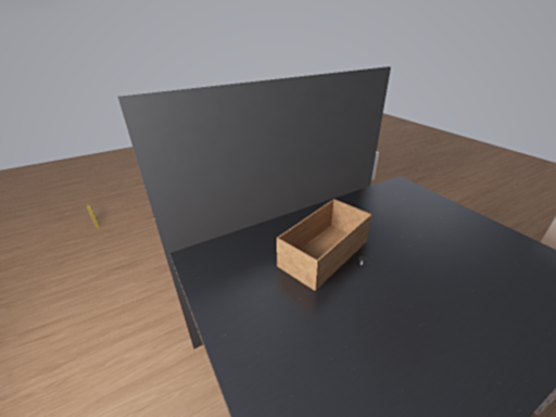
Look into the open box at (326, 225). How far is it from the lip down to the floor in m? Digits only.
0.126
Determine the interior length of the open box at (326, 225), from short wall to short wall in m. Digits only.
0.332
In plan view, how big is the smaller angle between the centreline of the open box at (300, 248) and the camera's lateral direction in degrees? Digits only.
47
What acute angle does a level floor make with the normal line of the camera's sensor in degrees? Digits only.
33
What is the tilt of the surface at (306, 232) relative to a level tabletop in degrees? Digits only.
90
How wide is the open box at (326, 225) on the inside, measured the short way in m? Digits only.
0.162
